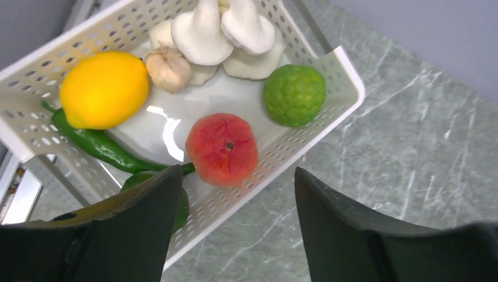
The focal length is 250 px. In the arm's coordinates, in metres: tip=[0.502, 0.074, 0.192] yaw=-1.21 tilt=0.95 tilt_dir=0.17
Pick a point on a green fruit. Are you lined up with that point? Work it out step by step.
Green fruit: at (294, 96)
Spot straight below the gripper: (215, 164)
Error right in the picture ≈ 0.083 m
Error up in the picture ≈ 0.072 m
Picture right, in the arm's axes = (cos(yaw), sin(yaw)) = (cos(-1.21), sin(-1.21)) = (0.353, -0.936)
Picture up, in the arm's axes = (-sin(yaw), cos(yaw)) = (0.936, 0.353)
Move = error right * picture right + error up * picture up = 0.083 * (0.353, -0.936) + 0.072 * (0.936, 0.353) = (0.097, -0.052) m
New position = tip + move = (0.502, 0.074) + (0.097, -0.052) = (0.599, 0.022) m
Distance to move = sqrt(0.097^2 + (-0.052)^2) = 0.110 m
Lined up (within 0.02 m)? 0.110 >= 0.02, so no
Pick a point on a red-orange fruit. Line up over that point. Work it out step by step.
Red-orange fruit: at (222, 150)
Spot straight below the gripper: (215, 164)
Error right in the picture ≈ 0.006 m
Error up in the picture ≈ 0.014 m
Picture right, in the arm's axes = (cos(yaw), sin(yaw)) = (cos(-1.21), sin(-1.21)) = (0.353, -0.936)
Picture up, in the arm's axes = (-sin(yaw), cos(yaw)) = (0.936, 0.353)
Move = error right * picture right + error up * picture up = 0.006 * (0.353, -0.936) + 0.014 * (0.936, 0.353) = (0.015, -0.001) m
New position = tip + move = (0.502, 0.074) + (0.015, -0.001) = (0.517, 0.073) m
Distance to move = sqrt(0.015^2 + (-0.001)^2) = 0.015 m
Lined up before the move (within 0.02 m)? 0.015 < 0.02, so yes
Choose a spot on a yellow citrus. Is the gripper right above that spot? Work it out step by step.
Yellow citrus: at (104, 89)
Spot straight below the gripper: (215, 164)
Error right in the picture ≈ -0.102 m
Error up in the picture ≈ 0.067 m
Picture right, in the arm's axes = (cos(yaw), sin(yaw)) = (cos(-1.21), sin(-1.21)) = (0.353, -0.936)
Picture up, in the arm's axes = (-sin(yaw), cos(yaw)) = (0.936, 0.353)
Move = error right * picture right + error up * picture up = -0.102 * (0.353, -0.936) + 0.067 * (0.936, 0.353) = (0.027, 0.119) m
New position = tip + move = (0.502, 0.074) + (0.027, 0.119) = (0.529, 0.193) m
Distance to move = sqrt(0.027^2 + 0.119^2) = 0.122 m
Lined up (within 0.02 m)? 0.122 >= 0.02, so no
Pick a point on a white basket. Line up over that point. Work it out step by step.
White basket: at (347, 88)
Spot straight below the gripper: (215, 164)
Error right in the picture ≈ 0.144 m
Error up in the picture ≈ 0.085 m
Picture right, in the arm's axes = (cos(yaw), sin(yaw)) = (cos(-1.21), sin(-1.21)) = (0.353, -0.936)
Picture up, in the arm's axes = (-sin(yaw), cos(yaw)) = (0.936, 0.353)
Move = error right * picture right + error up * picture up = 0.144 * (0.353, -0.936) + 0.085 * (0.936, 0.353) = (0.130, -0.105) m
New position = tip + move = (0.502, 0.074) + (0.130, -0.105) = (0.632, -0.031) m
Distance to move = sqrt(0.130^2 + (-0.105)^2) = 0.167 m
Lined up before the move (within 0.02 m)? 0.167 >= 0.02, so no
